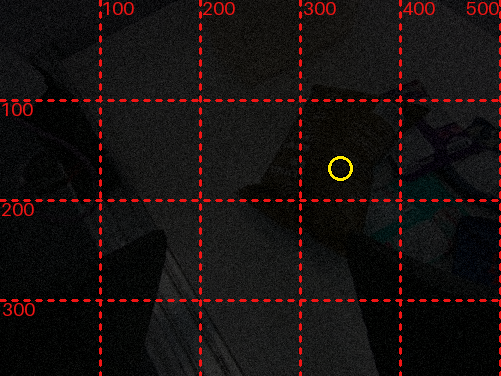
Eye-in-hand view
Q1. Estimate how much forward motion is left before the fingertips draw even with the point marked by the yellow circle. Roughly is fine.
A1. roughly 0.18m

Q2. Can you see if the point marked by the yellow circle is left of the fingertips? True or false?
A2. false

